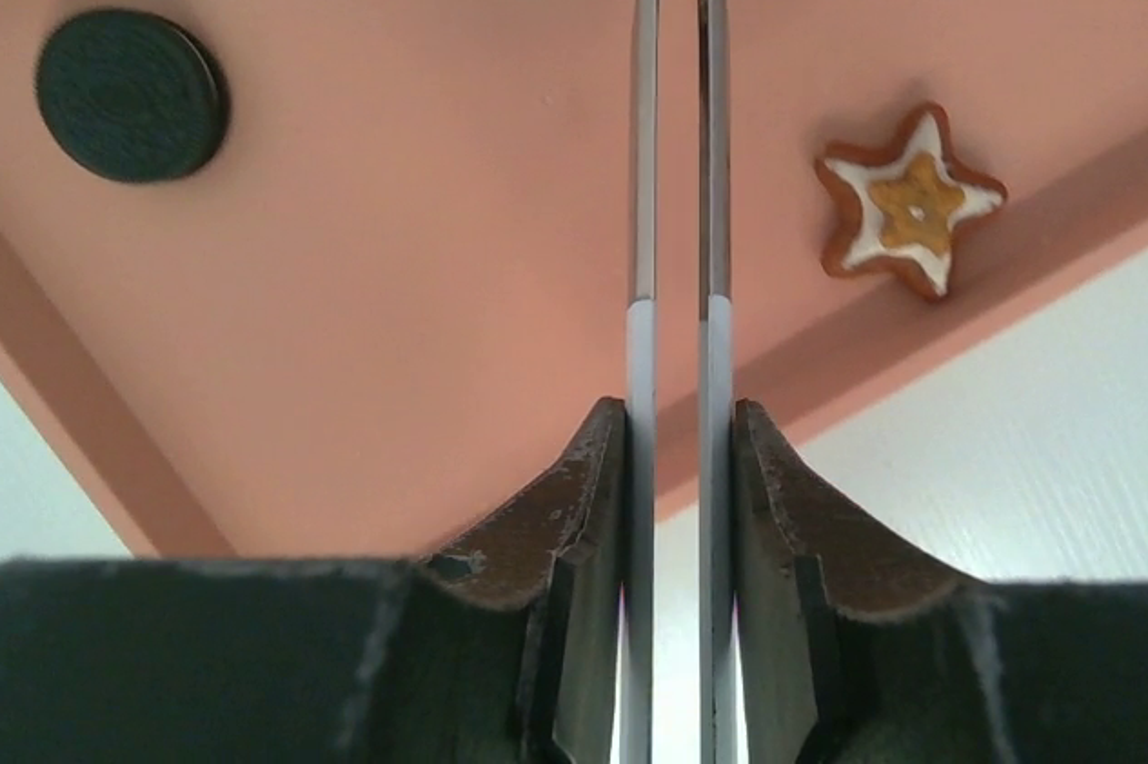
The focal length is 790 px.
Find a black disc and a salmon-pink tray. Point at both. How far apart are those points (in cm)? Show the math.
Black disc: pixel (128, 75), depth ≈ 20.5 cm
Salmon-pink tray: pixel (298, 336), depth ≈ 23.1 cm
Gap across the image ≈ 7.7 cm
Depth gap = 23.1 - 20.5 = 2.6 cm
Straight-line distance = √(gap across the image² + depth gap²) = √(7.7² + 2.6²) = 8.1 cm
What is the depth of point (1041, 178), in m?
0.217
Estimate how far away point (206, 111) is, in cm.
20.8
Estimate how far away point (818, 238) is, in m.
0.221
